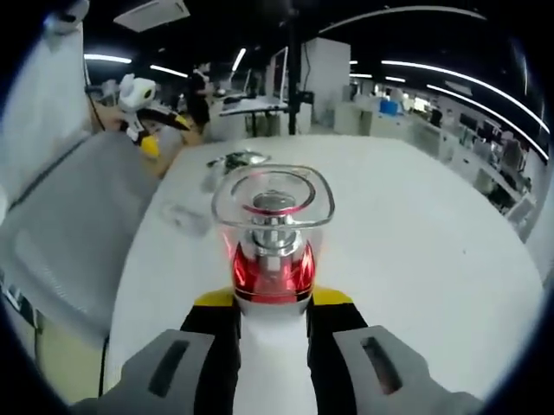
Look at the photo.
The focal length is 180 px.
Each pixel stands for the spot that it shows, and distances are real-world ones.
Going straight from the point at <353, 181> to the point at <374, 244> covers twenty-one centimetres.
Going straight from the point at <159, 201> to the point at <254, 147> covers thirty-seven centimetres.
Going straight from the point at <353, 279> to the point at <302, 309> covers sixteen centimetres.
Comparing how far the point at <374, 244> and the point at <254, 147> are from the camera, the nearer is the point at <374, 244>.
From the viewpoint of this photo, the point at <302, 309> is nine centimetres away.
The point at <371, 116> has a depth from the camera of two hundred thirty-six centimetres.
